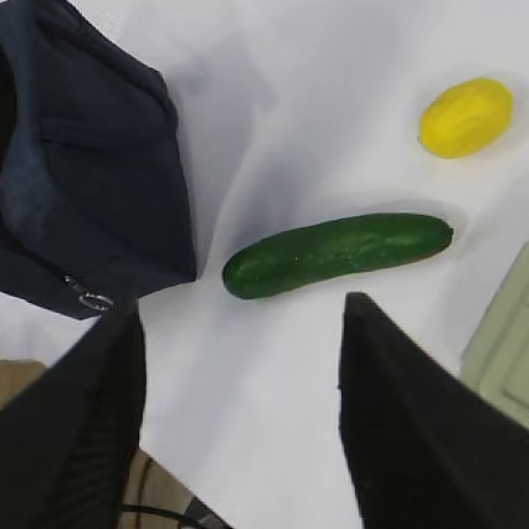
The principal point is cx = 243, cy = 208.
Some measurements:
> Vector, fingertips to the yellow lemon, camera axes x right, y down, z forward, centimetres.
[15.5, -9.0, 29.7]
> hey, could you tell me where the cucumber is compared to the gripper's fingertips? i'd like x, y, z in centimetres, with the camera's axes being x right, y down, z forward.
[3.8, 1.0, 32.2]
